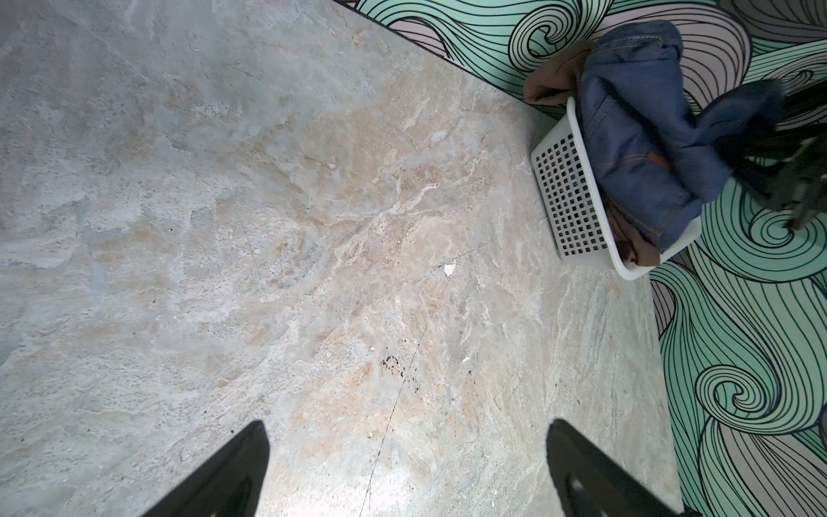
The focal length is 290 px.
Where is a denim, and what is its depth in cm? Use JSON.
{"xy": [659, 167], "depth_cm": 38.7}
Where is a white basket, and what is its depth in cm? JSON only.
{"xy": [564, 175], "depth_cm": 43.8}
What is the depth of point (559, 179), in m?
0.448
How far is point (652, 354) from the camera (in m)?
0.600
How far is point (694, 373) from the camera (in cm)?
62.4
